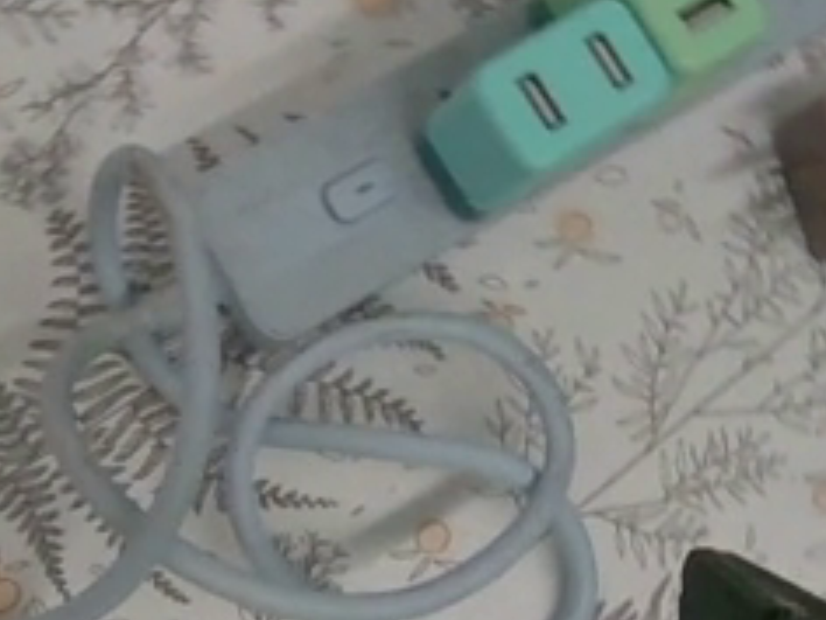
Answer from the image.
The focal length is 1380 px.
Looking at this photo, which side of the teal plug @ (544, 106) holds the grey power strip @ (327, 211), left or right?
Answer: left
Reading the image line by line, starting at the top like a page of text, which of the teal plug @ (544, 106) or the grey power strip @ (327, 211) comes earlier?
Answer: the teal plug
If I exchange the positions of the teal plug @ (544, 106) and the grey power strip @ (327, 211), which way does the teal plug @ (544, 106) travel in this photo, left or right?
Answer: left
